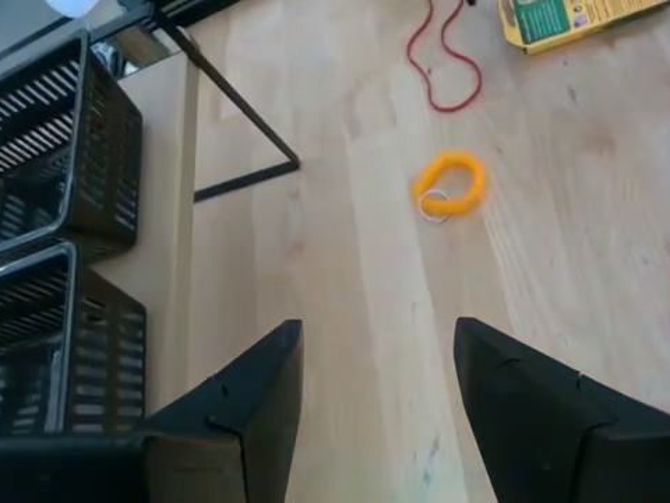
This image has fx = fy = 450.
Question: How much distance separates the camera from the surface at 613,133?
Answer: 11.9 inches

Question: Could you estimate how far the surface at 318,139 is from the camera?
Answer: 15.8 inches

Question: Can you tell how far the surface at 652,232 is from the camera?
Answer: 10.9 inches

